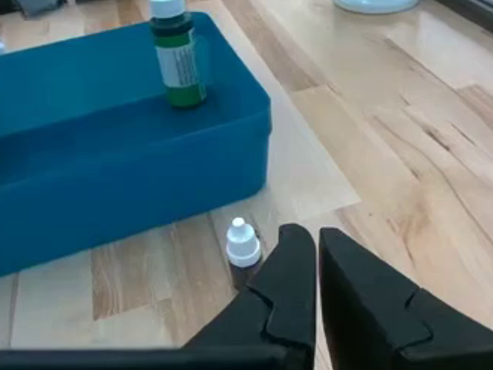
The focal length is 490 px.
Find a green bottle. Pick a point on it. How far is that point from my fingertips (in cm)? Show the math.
Where the fingertips would meet: at (314, 243), depth ≈ 10.9 cm
Green bottle: at (172, 24), depth ≈ 37.8 cm
Forward = object depth - fingertip depth = 37.8 - 10.9 = 26.9 cm
Right of the fingertips ≈ -8.5 cm
Down from the fingertips ≈ -12.5 cm
Distance = sqrt(forward^2 + right^2 + down^2) = sqrt(26.9^2 + (-8.5)^2 + (-12.5)^2) = 30.9 cm
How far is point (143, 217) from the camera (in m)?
0.30
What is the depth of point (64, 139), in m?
0.41
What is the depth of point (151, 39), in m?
0.41
